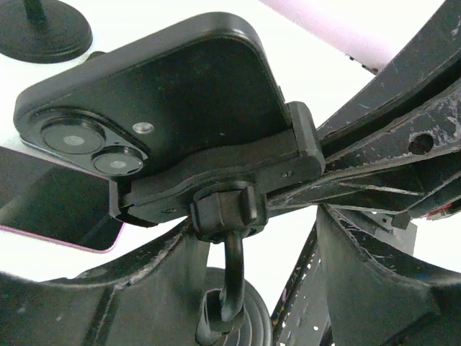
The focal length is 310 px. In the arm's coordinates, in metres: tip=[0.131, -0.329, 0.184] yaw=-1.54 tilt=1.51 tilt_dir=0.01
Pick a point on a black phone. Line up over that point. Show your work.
Black phone: pixel (174, 96)
Where the gripper would land: (260, 210)
Error right in the image ≈ -0.045 m
Error up in the image ≈ -0.007 m, after correcting for the viewing angle (in raw pixels, the point is above the landing spot)
Image right, in the arm's axes = (cos(yaw), sin(yaw)) = (cos(-1.54), sin(-1.54)) = (0.031, -1.000)
Image up, in the arm's axes = (-sin(yaw), cos(yaw)) = (1.000, 0.031)
Move = error right × image right + error up × image up = -0.045 × (0.031, -1.000) + (-0.007) × (1.000, 0.031) = (-0.008, 0.045) m
New position = tip + move = (0.131, -0.329) + (-0.008, 0.045) = (0.123, -0.284) m
Length of the move = √((-0.008)² + 0.045²) = 0.046 m
Lined up already (within 0.02 m)? 0.046 ≥ 0.02, so no
